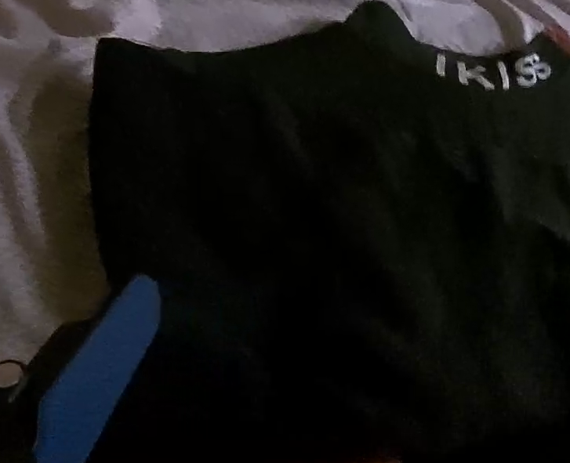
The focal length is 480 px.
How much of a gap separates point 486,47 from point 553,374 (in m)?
0.219

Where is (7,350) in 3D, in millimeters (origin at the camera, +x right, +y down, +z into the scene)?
(-98, 46, 147)

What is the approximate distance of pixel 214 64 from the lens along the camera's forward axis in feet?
0.676

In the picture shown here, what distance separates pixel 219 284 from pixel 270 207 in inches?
1.39

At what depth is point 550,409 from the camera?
13.8cm

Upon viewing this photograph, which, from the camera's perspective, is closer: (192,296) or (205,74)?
(192,296)

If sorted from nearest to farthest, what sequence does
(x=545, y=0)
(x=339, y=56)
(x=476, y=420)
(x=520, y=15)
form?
1. (x=476, y=420)
2. (x=339, y=56)
3. (x=520, y=15)
4. (x=545, y=0)

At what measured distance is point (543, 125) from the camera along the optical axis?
225mm

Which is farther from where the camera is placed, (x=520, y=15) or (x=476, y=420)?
(x=520, y=15)

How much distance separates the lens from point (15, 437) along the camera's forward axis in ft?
0.212

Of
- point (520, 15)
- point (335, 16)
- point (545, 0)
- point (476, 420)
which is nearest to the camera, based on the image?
point (476, 420)

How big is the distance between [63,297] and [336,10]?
203mm

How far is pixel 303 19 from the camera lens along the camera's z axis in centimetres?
24.1

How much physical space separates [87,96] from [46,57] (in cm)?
3.0

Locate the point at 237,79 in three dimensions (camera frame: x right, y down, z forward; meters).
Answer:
(-0.021, -0.065, 0.202)

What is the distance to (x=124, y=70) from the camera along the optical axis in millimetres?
170

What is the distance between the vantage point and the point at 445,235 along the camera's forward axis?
179 millimetres

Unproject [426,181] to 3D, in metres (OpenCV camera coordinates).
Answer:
(0.058, -0.020, 0.192)

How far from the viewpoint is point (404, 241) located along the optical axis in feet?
0.572

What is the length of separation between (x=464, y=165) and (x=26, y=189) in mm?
184

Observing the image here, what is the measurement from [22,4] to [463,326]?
11.07 inches

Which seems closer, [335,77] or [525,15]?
[335,77]

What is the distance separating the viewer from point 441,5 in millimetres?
285
